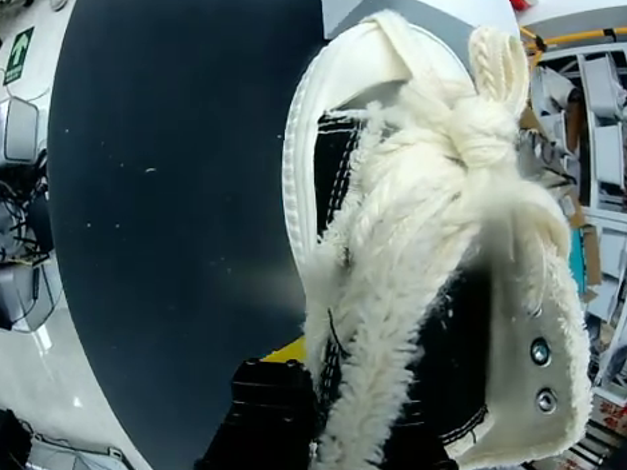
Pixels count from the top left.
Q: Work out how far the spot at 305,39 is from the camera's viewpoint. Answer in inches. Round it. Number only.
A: 12
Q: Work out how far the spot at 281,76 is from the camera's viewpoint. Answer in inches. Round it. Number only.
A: 12
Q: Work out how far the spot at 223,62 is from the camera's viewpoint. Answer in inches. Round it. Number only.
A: 11
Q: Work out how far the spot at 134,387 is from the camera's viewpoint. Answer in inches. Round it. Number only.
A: 12
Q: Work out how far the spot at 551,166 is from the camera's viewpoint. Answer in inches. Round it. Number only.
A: 47
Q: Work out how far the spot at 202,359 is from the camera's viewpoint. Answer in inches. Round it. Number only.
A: 13
